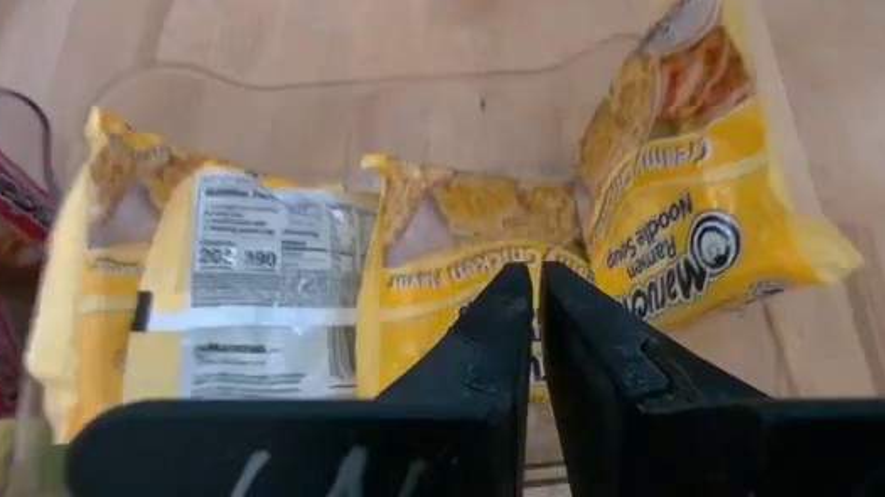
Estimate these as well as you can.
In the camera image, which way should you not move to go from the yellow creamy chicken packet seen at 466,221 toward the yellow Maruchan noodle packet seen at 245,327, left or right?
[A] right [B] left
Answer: [A]
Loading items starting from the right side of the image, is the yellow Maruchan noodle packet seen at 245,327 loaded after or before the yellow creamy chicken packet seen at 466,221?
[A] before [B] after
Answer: [B]
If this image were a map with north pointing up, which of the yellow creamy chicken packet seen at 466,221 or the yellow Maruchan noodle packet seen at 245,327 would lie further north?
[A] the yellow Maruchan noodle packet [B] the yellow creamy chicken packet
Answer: [B]
